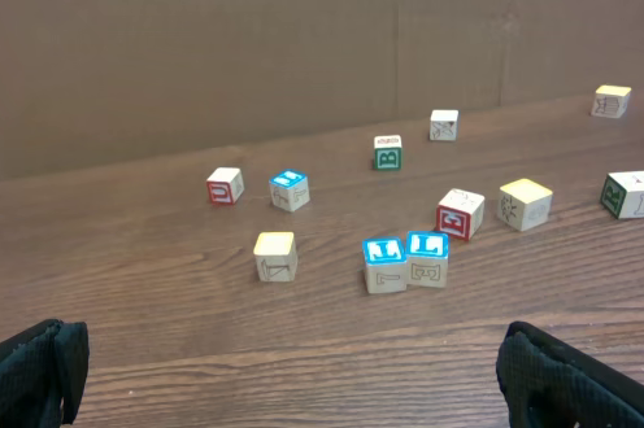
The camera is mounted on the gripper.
fingertips to the wooden cube located at <523, 208> under 20cm?
no
Depth to the white cube located at <290, 183>, please. (Unit: cm)
I'd estimate 43.4cm.
Fingertips to the blue-faced cube located at <387, 273>: how far (cm)?
That's about 23.5cm.
